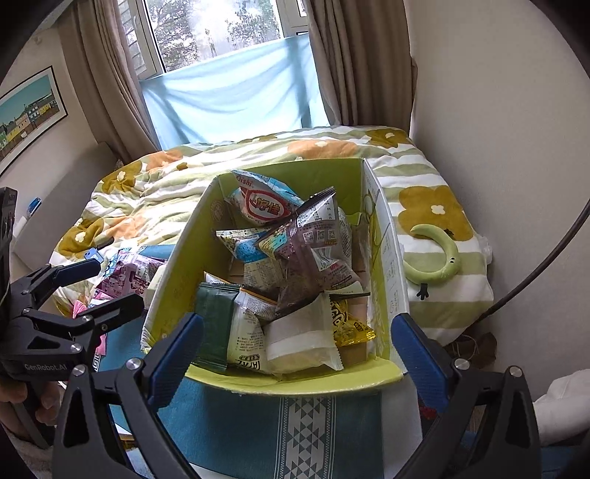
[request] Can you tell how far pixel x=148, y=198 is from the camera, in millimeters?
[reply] The estimated depth of pixel x=148, y=198 from the camera is 932 mm.
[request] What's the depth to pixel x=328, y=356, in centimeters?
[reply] Along the camera's viewing axis, pixel x=328, y=356 is 19.2 cm out.
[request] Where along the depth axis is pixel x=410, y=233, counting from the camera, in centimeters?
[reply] Pixel x=410, y=233 sits 54.1 cm from the camera.
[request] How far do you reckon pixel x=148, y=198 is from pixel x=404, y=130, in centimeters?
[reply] Pixel x=148, y=198 and pixel x=404, y=130 sit about 142.3 cm from each other.
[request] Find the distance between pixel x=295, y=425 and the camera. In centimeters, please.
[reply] Along the camera's viewing axis, pixel x=295, y=425 is 20.1 cm out.
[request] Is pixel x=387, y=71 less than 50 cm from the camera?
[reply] no
